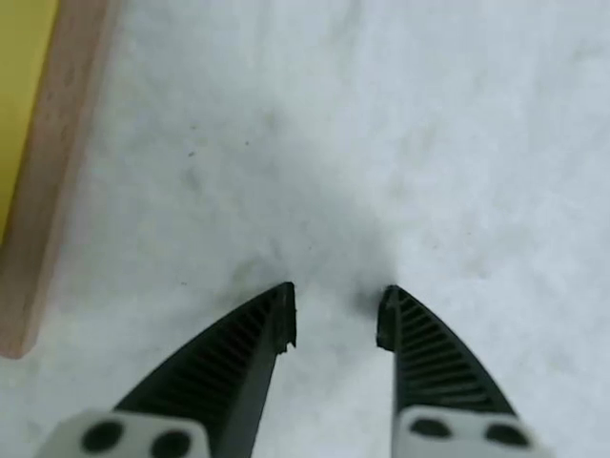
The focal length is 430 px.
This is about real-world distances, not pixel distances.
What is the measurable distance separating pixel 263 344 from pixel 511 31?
99mm

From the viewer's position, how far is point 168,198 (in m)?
0.12

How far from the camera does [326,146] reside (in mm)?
115

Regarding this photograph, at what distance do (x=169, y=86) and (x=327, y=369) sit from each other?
94 mm

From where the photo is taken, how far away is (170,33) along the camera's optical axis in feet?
0.35

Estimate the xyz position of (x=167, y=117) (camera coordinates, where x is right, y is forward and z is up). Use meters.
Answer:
(-0.037, 0.111, 0.029)

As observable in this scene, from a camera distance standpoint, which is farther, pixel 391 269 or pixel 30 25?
pixel 391 269

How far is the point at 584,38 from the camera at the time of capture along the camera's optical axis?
11.0 cm

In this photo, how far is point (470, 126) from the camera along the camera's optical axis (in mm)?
115

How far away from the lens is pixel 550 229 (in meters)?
0.12

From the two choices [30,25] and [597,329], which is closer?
[30,25]

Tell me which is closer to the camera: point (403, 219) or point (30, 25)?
point (30, 25)

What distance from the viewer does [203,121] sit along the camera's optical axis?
0.367 ft

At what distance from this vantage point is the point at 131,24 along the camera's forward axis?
0.10 meters

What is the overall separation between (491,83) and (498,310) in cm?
6.7

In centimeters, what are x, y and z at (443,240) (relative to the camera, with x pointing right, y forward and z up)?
(3.8, 12.5, -0.3)

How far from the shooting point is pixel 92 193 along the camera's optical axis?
116mm

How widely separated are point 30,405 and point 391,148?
0.14 m

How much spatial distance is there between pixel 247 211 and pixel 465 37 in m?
0.07

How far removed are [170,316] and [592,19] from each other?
14.0cm

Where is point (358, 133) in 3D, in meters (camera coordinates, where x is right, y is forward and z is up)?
(0.012, 0.115, 0.026)
